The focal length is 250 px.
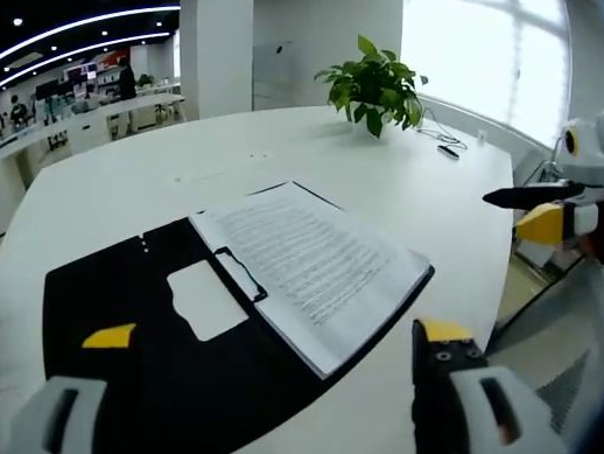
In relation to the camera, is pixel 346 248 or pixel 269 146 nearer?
pixel 346 248

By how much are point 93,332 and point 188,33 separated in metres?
3.052

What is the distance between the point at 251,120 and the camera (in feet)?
3.055

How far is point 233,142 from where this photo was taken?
0.680m

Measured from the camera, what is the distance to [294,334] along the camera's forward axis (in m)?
0.215

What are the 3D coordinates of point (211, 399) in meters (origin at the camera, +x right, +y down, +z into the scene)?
(-0.071, 0.148, 0.160)

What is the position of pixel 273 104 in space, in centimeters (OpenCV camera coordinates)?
(-39.0, -179.6, 326.7)

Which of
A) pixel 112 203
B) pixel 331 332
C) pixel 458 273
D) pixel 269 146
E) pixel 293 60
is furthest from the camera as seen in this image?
pixel 293 60

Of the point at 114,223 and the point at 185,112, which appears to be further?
the point at 185,112

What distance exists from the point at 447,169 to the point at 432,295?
0.554 meters

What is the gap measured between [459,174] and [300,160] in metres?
0.512

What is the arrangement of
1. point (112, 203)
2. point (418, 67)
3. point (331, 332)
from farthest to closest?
point (418, 67), point (112, 203), point (331, 332)

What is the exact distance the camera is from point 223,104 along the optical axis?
2496 millimetres

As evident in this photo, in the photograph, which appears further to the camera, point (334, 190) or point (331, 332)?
point (334, 190)

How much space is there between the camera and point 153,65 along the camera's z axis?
469.1 centimetres

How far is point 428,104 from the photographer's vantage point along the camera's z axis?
1881 mm

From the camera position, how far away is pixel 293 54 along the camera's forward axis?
263.3 cm

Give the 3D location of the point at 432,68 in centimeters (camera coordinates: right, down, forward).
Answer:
(127.7, -145.0, 171.4)

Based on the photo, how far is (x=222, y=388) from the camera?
0.171 meters

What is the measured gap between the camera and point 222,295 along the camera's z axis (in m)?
0.252

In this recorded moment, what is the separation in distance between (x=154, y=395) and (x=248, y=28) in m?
3.198

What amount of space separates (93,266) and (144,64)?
23.859ft

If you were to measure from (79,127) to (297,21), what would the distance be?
2852mm
